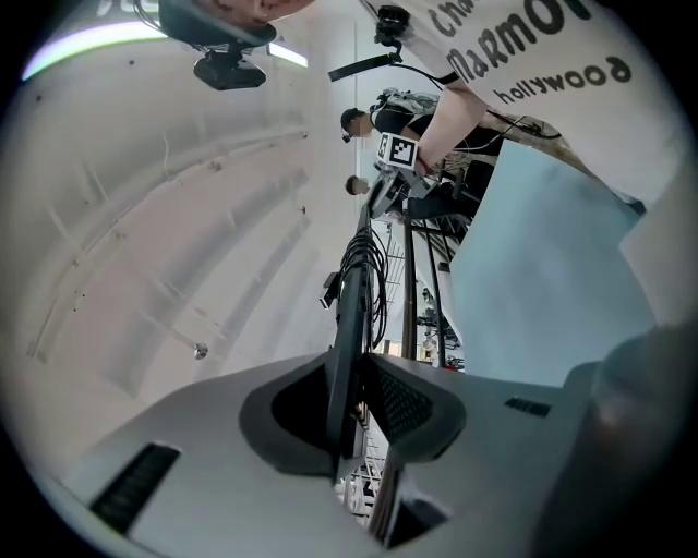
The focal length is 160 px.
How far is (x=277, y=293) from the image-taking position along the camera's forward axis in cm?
414.0

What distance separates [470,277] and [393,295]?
720.2cm

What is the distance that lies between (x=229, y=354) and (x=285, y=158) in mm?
4343

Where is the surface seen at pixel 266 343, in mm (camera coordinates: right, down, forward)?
(-2094, 1789, 3862)

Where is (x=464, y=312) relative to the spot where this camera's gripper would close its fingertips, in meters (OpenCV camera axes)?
(0.738, 0.181, 0.797)

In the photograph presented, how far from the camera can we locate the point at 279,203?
3.447 meters

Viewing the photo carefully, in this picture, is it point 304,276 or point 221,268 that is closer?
point 221,268

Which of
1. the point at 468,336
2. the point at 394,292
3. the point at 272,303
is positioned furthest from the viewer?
the point at 394,292

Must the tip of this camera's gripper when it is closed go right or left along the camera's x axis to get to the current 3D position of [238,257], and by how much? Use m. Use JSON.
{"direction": "left", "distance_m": 1.991}

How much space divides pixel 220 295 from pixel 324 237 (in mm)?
4257

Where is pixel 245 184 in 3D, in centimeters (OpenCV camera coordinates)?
(-171.7, -154.9, 233.1)

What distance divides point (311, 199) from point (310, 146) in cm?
161.5

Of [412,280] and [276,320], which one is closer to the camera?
[412,280]

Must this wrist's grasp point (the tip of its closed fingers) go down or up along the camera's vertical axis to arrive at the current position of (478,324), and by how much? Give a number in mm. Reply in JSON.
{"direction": "down", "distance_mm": 210}

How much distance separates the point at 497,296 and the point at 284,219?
13.954 feet

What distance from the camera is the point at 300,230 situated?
477.4cm

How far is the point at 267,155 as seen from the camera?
8.487 ft

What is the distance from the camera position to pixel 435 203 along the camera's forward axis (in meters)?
1.449

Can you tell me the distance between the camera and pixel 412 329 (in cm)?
107.1

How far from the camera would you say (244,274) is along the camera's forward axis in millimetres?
2907

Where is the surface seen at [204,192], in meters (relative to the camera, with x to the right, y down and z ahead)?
(-1.883, -1.104, 1.629)

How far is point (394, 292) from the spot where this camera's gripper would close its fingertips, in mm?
7994

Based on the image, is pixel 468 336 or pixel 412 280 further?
pixel 412 280

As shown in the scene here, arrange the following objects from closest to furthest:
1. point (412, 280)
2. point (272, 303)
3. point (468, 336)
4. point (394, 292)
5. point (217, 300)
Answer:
point (468, 336) → point (412, 280) → point (217, 300) → point (272, 303) → point (394, 292)

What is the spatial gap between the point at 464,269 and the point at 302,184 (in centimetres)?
461.3

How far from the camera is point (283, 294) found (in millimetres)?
4418

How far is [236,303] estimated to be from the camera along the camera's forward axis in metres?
2.757
